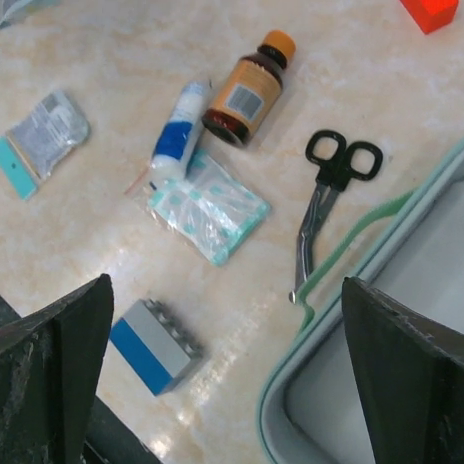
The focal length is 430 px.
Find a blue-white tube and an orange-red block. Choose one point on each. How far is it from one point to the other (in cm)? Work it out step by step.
Blue-white tube: at (183, 128), depth ≈ 36.2 cm
Orange-red block: at (424, 9), depth ≈ 35.8 cm
Gap across the image ≈ 22.4 cm
Depth gap = 36.2 − 35.8 = 0.4 cm
Total distance = √(gap across the image² + depth gap²) = √(22.4² + 0.4²) = 22.4 cm
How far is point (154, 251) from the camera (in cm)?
37.8
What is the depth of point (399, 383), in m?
0.099
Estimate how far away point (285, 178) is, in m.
0.369
